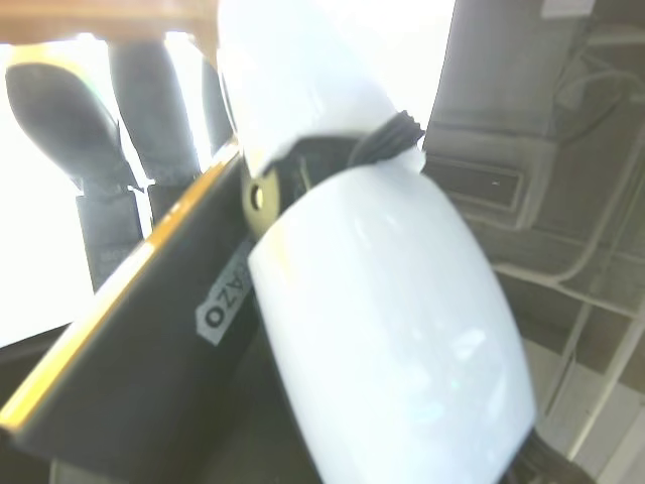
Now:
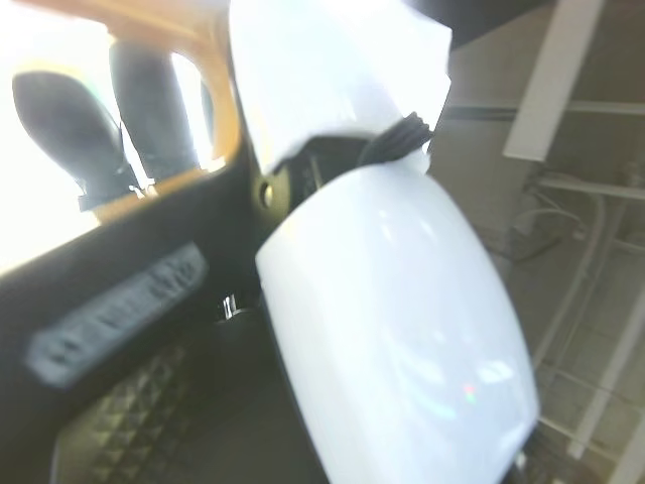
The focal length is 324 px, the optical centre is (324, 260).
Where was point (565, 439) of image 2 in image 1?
[624, 317]
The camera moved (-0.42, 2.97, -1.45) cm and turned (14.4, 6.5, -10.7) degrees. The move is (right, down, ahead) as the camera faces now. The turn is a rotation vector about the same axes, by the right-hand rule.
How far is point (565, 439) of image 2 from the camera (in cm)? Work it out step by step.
In image 1: (624, 317)
Lens distortion: too large to triangulate
Estimated depth ≈ 155.4 cm
